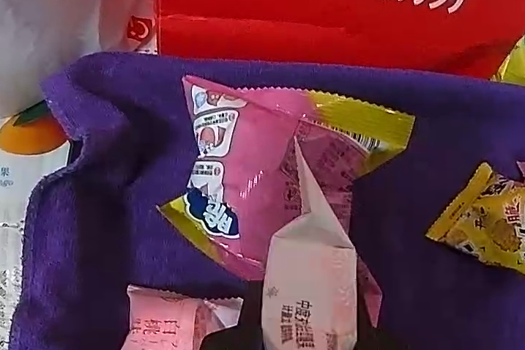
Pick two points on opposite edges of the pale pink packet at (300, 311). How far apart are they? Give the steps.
True size ≈ 2.0 cm
Edge pixels: (261, 311), (356, 311)
Size in pixels = 356 - 261 = 95 px
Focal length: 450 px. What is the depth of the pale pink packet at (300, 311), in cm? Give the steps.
Depth = focal length · true size / size in pixels = 450 · 2.0 / 95 = 9.5 cm
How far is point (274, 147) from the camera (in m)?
0.17
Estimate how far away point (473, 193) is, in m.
0.25
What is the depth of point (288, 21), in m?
0.23
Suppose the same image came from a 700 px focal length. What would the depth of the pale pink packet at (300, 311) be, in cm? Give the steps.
Depth = focal length · true size / size in pixels = 700 · 2.0 / 95 = 14.7 cm
